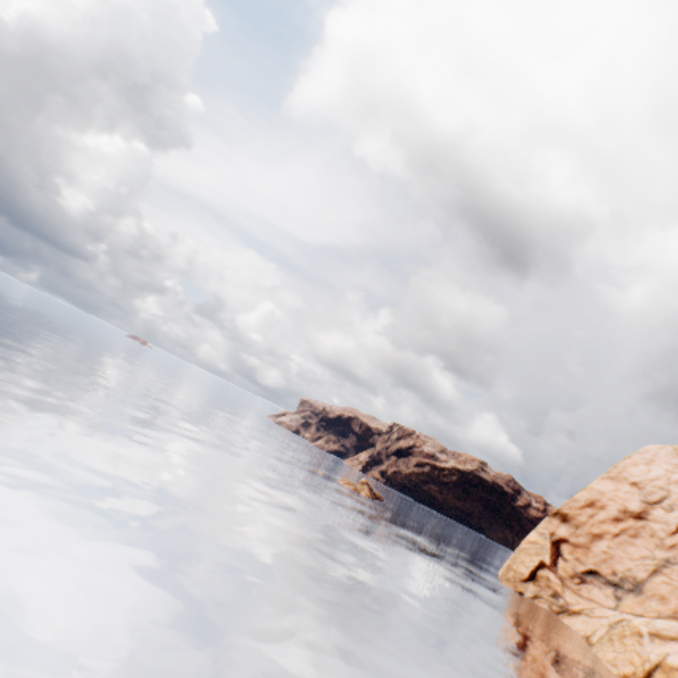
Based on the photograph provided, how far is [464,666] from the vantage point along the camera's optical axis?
25174 millimetres

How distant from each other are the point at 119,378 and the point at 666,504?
80.8m

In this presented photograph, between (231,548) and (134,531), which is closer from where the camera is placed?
(134,531)

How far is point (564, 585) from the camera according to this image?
195 ft

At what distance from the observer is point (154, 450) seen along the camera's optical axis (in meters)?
42.7

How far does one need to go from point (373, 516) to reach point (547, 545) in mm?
22906

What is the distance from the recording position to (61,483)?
85.1 ft

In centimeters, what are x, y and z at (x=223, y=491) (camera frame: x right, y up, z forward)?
(-837, -1158, 3928)

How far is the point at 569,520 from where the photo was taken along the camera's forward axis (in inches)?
2618

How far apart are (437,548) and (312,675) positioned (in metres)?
47.2

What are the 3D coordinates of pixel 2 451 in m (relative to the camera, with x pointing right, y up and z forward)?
(-15.92, -5.54, 26.66)

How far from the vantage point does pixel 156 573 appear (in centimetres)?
2058

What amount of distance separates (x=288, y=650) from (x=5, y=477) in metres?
14.3

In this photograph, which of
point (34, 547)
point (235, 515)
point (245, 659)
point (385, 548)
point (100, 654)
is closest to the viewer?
point (100, 654)

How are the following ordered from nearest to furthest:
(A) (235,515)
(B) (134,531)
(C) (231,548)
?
(B) (134,531) < (C) (231,548) < (A) (235,515)

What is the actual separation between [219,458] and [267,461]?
49.7 feet

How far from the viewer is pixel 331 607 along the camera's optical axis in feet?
82.8

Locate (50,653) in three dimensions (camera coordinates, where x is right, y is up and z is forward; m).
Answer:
(-7.07, -7.90, 13.54)

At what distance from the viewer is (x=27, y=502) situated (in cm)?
2206

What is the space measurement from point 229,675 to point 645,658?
38.6 metres

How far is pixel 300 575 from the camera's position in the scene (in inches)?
1100

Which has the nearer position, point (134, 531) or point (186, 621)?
point (186, 621)

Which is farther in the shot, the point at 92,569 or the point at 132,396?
the point at 132,396
